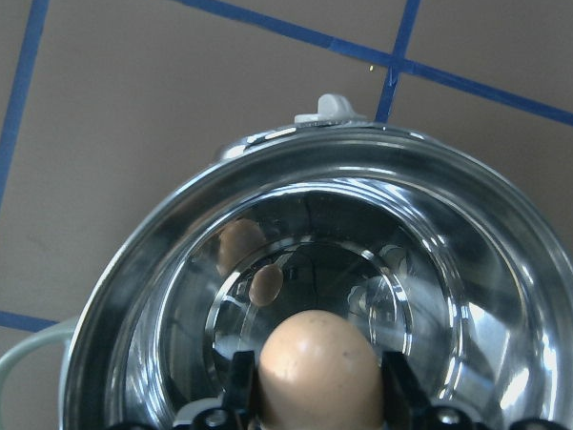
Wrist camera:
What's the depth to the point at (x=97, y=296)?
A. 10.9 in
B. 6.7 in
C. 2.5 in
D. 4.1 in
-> B.
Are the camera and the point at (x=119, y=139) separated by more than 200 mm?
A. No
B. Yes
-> B.
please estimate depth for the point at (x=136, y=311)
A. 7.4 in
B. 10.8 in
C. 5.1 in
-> A.
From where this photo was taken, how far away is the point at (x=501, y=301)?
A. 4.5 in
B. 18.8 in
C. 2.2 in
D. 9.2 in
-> D.
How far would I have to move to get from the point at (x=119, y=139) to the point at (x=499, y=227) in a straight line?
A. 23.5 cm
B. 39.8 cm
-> A.
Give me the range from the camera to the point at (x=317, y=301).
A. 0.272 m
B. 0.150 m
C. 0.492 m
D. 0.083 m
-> A.
